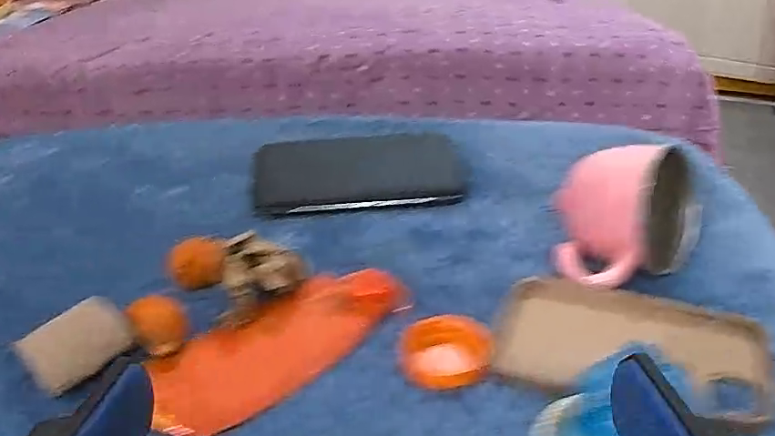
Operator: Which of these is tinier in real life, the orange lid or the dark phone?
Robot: the orange lid
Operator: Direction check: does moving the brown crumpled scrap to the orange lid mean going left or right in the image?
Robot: right
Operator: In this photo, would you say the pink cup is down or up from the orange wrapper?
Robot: up
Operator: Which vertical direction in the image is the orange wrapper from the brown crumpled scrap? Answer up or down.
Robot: down
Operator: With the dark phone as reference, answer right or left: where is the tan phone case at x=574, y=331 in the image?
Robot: right
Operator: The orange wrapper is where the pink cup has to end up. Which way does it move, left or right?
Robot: left
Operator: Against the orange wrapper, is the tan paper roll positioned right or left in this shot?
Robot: left
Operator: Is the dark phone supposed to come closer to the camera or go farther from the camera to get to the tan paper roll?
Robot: closer
